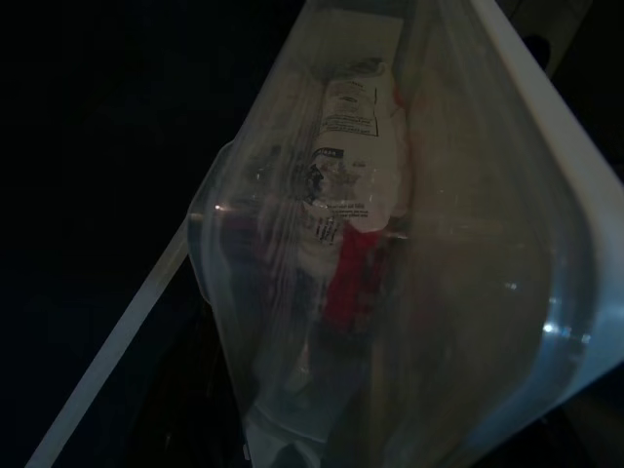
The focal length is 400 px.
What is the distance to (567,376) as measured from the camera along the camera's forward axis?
9.5 centimetres

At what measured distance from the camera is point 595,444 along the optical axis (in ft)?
0.271

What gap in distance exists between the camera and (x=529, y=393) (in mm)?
101

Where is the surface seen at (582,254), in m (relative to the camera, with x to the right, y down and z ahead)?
(0.067, 0.005, 0.097)

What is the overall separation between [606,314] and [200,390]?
0.091 meters

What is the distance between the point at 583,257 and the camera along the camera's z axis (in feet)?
0.317

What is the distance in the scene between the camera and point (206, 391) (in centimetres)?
7.0

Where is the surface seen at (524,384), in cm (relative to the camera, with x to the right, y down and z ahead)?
(5.5, 3.9, 10.2)

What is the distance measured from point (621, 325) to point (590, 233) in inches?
0.94

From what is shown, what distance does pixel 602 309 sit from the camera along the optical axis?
9.1 centimetres

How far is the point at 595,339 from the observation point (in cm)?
9.2

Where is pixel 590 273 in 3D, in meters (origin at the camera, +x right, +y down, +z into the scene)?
(0.067, 0.009, 0.093)

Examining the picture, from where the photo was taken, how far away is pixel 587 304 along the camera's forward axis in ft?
0.304

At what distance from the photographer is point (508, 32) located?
13.3 centimetres
